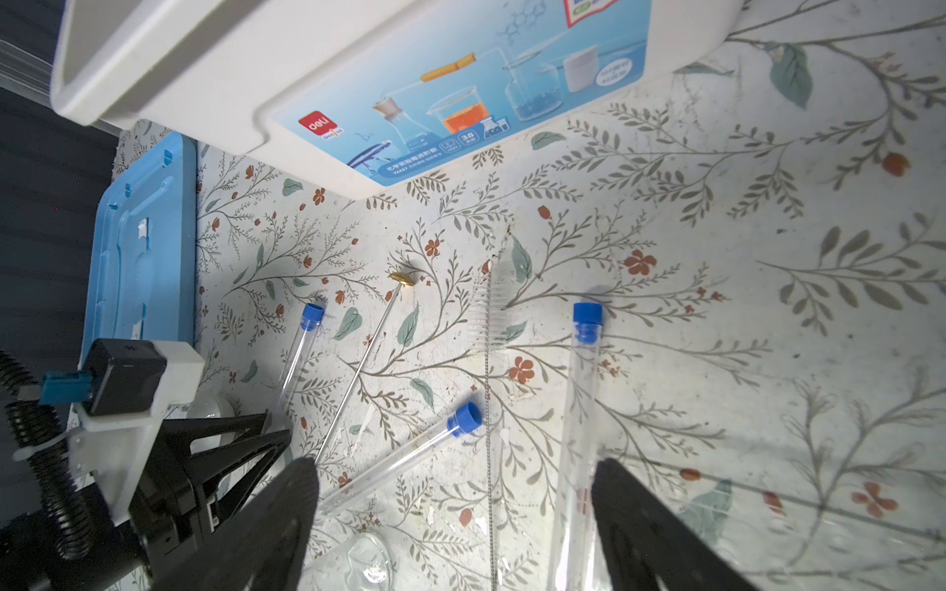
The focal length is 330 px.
Give me the depth of the blue plastic lid seen at (468, 419).
Answer: Approx. 205 mm
From the wrist camera, does the big white plastic tub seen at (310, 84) show up left or right of the gripper?
Answer: Left
Moving forward 200 mm along where it's aimed, does the hand stay short of the big white plastic tub? (yes/no)
Answer: No
In the gripper's frame, where vertically is the big white plastic tub compared with the gripper's line of pointing?
Answer: 97 mm up
How far should you strafe to line up with the blue plastic lid seen at (468, 419)?
Answer: 10 mm right
